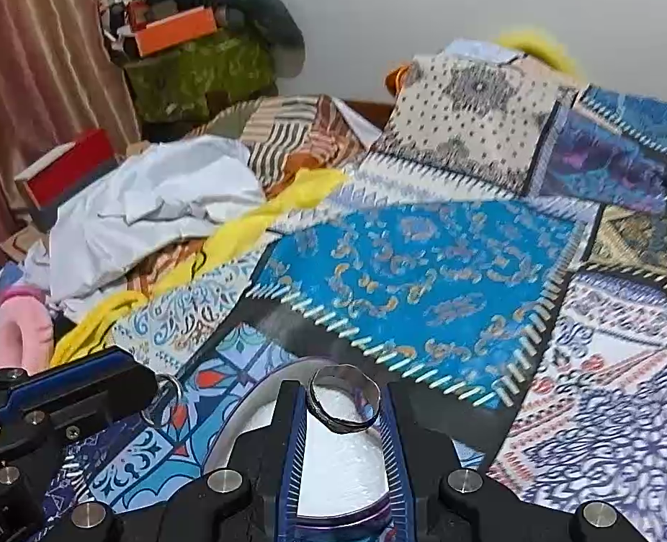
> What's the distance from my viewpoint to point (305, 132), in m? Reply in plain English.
Seen from the camera, point (305, 132) lies at a depth of 1.007 m.
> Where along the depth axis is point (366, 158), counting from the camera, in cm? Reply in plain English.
The camera sees point (366, 158) at a depth of 62.1 cm.
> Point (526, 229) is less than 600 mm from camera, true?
Yes.
